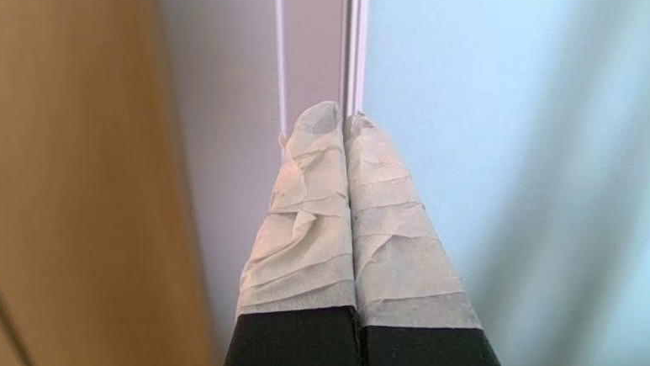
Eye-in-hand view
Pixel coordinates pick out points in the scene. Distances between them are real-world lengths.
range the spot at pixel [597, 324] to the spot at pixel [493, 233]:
21.0 cm
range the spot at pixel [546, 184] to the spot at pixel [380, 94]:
19.6 cm
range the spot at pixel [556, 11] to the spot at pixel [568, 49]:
3.7 cm
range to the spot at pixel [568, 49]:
46.2 cm
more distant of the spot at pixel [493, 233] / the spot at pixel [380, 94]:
The spot at pixel [493, 233]
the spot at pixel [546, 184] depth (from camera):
54.5 cm
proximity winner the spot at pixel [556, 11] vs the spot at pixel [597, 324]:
The spot at pixel [556, 11]
